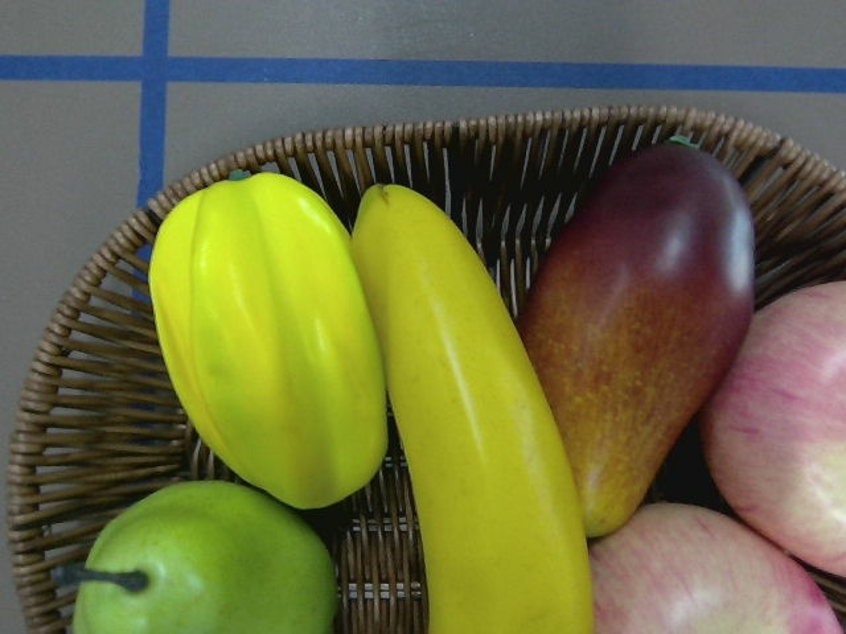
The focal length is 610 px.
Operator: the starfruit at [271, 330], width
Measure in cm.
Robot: ~5.9cm
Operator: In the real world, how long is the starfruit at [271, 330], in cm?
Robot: ~10.0cm
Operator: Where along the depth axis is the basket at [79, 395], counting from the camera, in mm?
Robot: ~202mm
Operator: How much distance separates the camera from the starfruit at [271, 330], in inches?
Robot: ~6.3in
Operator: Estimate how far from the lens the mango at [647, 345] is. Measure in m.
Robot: ~0.172m
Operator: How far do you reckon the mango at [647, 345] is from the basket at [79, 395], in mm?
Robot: ~181mm
